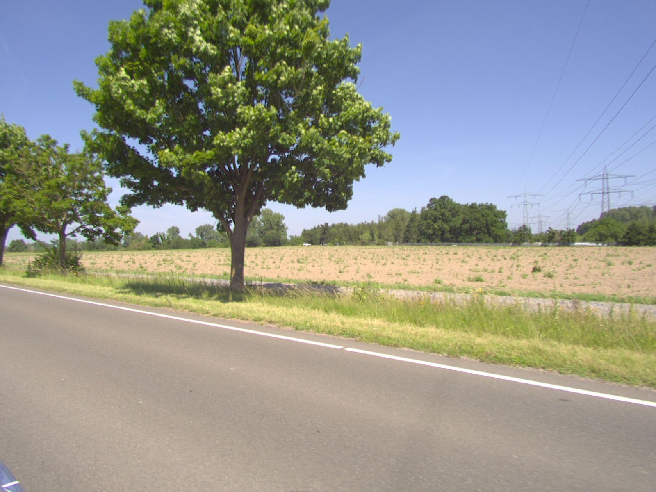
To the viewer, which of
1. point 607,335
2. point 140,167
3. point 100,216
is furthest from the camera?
point 100,216

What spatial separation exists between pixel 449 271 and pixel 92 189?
82.1ft

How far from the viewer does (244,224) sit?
13.4 metres

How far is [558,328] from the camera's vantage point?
22.5 feet

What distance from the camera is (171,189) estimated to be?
45.6 feet

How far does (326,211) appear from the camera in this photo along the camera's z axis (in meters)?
16.1

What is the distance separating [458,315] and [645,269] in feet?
82.8

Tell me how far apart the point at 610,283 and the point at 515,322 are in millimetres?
15998

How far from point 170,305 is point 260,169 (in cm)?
536

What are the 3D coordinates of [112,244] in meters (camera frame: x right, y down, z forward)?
(-14.02, -0.07, 25.83)

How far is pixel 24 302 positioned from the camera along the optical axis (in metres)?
11.9

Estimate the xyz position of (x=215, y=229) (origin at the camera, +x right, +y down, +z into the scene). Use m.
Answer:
(-3.84, -0.54, 13.67)

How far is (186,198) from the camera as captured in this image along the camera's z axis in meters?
15.5

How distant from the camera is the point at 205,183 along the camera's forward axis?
12763 mm

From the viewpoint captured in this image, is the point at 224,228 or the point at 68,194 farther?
the point at 68,194

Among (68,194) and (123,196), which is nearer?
(123,196)

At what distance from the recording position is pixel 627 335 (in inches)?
251

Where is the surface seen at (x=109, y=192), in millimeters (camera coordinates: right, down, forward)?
(-13938, -3326, 25210)

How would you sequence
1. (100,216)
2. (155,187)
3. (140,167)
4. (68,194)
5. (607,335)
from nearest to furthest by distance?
1. (607,335)
2. (140,167)
3. (155,187)
4. (68,194)
5. (100,216)

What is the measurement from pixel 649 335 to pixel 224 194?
1060 centimetres

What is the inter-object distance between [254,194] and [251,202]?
15.6 inches

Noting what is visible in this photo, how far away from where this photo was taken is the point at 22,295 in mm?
14084

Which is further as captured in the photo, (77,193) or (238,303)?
(77,193)
